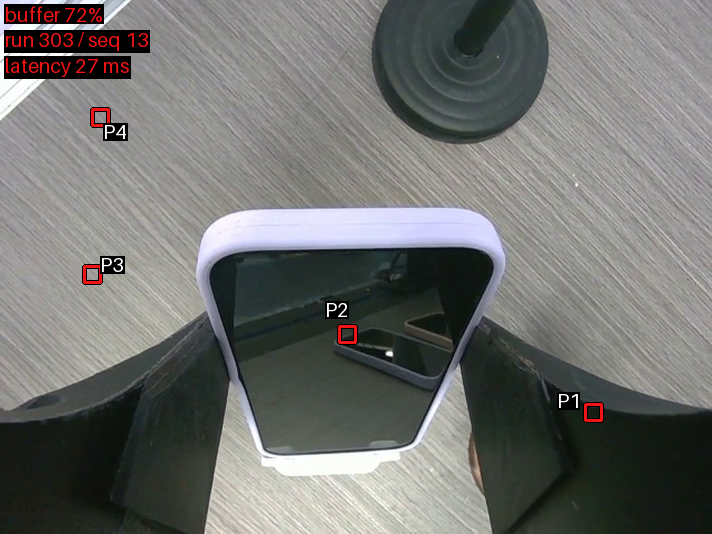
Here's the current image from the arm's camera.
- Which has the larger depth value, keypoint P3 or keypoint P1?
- Keypoint P3.
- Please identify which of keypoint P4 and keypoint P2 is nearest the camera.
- Keypoint P2.
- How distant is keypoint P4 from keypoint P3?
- 3.7 in.
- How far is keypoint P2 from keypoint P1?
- 2.9 in.
